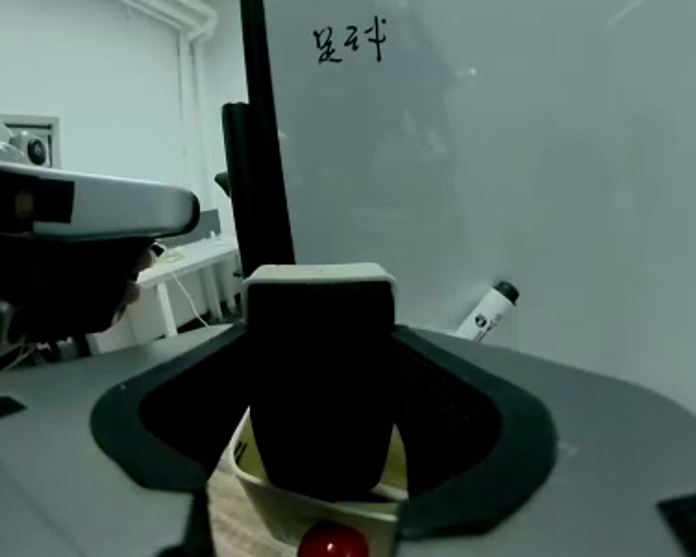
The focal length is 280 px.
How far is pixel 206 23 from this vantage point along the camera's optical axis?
1.748 meters

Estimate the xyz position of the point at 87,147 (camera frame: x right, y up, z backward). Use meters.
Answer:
(-1.897, 0.835, -1.389)

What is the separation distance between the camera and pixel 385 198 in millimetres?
160

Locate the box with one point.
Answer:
(265, 491)

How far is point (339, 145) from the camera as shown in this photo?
15.5cm

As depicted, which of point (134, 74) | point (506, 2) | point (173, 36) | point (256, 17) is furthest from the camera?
point (173, 36)

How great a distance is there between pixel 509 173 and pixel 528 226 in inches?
1.27

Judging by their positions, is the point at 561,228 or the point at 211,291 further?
the point at 211,291

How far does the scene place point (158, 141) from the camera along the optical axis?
1.912 m

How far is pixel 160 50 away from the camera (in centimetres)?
166.1

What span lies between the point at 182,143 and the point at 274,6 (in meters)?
2.708

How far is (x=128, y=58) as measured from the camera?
1442 mm

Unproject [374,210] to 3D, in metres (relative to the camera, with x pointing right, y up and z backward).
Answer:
(0.016, 0.040, -0.164)

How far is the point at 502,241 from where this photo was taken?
0.498 ft

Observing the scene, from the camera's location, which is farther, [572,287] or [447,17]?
[572,287]

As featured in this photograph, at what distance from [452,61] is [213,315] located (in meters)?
2.884

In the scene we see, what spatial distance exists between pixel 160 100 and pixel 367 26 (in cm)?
275.5

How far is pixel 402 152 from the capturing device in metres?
0.148
